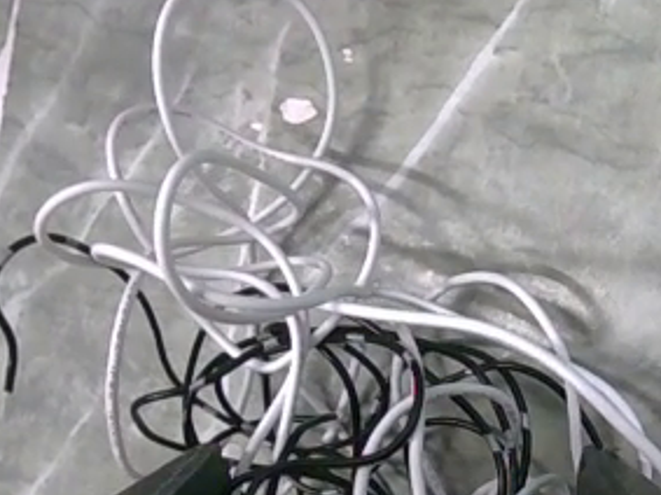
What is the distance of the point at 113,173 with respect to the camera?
215 millimetres

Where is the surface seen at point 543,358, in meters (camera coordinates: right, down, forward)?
(0.035, 0.018, 0.149)

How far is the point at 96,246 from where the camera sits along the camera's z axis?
8.49 inches

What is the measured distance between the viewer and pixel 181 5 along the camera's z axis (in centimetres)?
20.2

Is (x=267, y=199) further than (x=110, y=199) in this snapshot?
No

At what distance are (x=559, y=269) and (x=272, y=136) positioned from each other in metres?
0.066

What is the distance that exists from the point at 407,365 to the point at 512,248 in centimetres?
2.8

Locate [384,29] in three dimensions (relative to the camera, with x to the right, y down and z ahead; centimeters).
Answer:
(1.0, -4.0, 17.4)

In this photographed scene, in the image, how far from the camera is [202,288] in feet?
0.608

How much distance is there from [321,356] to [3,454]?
10.8cm

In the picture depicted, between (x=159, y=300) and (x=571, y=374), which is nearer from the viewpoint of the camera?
(x=571, y=374)

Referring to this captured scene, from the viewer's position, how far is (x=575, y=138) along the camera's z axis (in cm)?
15.4

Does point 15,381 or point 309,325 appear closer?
point 309,325

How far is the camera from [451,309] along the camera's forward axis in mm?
168

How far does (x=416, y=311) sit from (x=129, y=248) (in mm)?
81

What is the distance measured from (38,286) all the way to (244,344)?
0.221 feet

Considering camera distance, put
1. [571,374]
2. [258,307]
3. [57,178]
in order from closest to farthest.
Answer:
[571,374]
[258,307]
[57,178]

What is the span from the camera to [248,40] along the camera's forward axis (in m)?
0.192

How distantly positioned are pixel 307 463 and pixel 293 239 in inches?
1.92

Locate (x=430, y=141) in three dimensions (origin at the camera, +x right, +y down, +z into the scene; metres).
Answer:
(0.019, -0.019, 0.170)

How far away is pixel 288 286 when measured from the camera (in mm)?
183

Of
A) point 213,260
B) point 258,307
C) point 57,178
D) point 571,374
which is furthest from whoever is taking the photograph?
point 57,178

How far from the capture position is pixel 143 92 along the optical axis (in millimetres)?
209
